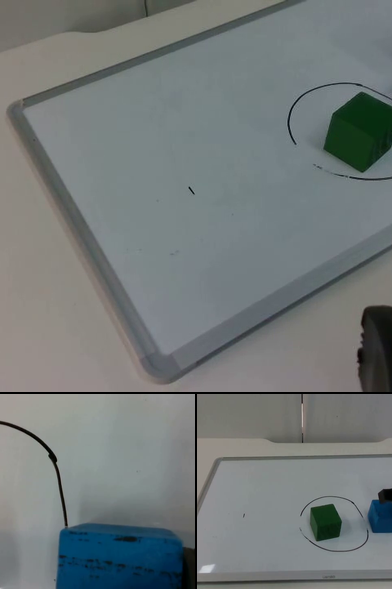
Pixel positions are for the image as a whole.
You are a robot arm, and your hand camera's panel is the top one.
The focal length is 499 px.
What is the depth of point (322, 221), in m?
0.47
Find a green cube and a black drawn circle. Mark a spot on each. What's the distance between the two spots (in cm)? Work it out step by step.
Green cube: at (362, 130), depth ~ 48.2 cm
Black drawn circle: at (291, 122), depth ~ 56.4 cm
Offset across the image ~ 5.7 cm
Depth offset = 56.4 - 48.2 = 8.2 cm
Straight-line distance = sqrt(offset across the image**2 + depth offset**2) = sqrt(5.7**2 + 8.2**2) = 10.0 cm
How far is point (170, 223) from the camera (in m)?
0.48
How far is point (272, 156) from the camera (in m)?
0.53
